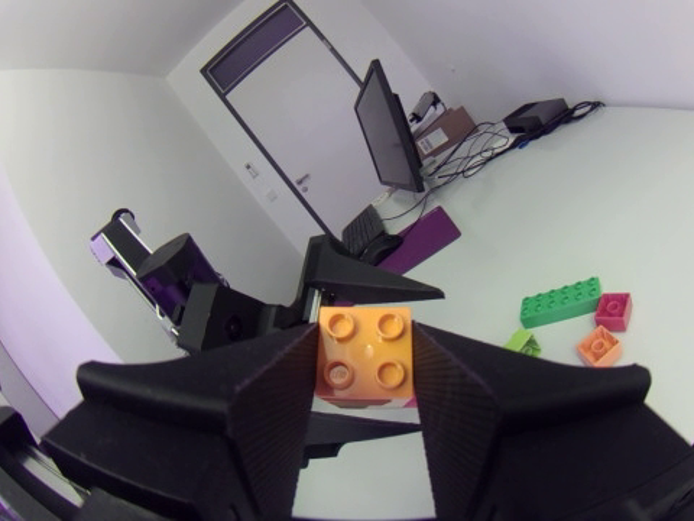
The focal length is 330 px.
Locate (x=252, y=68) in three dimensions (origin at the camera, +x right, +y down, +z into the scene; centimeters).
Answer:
(-82.7, -159.4, 235.6)

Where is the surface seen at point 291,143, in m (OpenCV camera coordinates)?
(-0.471, -0.957, 2.586)

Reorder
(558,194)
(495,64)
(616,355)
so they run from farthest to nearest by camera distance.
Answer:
(495,64) → (558,194) → (616,355)

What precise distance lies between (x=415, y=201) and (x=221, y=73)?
236.2cm

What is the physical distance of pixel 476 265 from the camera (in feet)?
1.636

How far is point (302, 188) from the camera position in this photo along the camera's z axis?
273.0 centimetres

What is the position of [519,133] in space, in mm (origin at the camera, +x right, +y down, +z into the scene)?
(533, -390, 866)

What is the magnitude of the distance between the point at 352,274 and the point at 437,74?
213.8 centimetres

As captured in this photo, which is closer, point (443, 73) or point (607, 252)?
point (607, 252)

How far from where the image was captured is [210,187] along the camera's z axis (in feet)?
7.477

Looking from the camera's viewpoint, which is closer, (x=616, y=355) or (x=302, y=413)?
(x=302, y=413)

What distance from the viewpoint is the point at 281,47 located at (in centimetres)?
227.0

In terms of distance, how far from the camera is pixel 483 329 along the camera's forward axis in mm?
374

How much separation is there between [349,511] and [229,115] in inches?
113.25

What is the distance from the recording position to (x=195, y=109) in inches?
98.24

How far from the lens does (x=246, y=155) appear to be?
2.635 meters

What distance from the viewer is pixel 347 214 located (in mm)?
2786

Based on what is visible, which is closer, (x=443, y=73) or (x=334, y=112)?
(x=443, y=73)

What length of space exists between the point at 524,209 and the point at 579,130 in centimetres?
31.7

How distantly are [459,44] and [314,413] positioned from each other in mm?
1578

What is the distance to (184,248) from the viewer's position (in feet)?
0.718

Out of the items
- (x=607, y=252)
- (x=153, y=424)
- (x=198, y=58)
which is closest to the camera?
(x=153, y=424)

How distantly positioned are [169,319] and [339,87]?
256.6 cm
